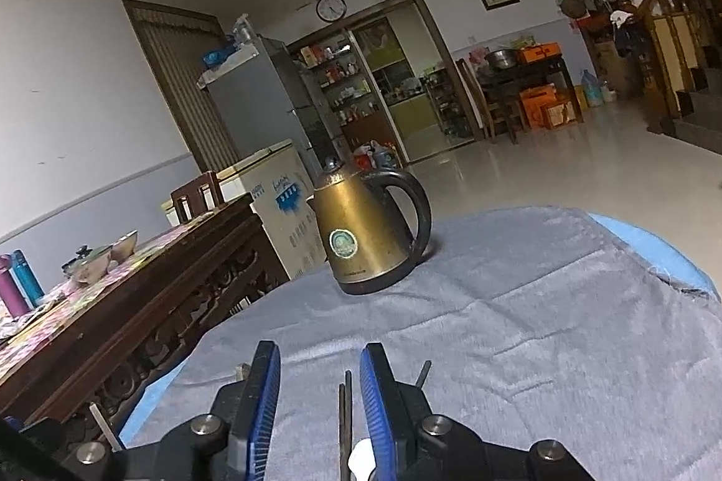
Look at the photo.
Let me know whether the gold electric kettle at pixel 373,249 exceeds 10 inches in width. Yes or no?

No.

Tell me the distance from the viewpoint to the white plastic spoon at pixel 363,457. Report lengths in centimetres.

32.1

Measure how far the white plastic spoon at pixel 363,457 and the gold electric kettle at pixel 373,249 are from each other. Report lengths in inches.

14.3

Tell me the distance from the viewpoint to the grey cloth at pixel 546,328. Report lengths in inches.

14.2

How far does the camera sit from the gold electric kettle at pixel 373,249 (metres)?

0.622

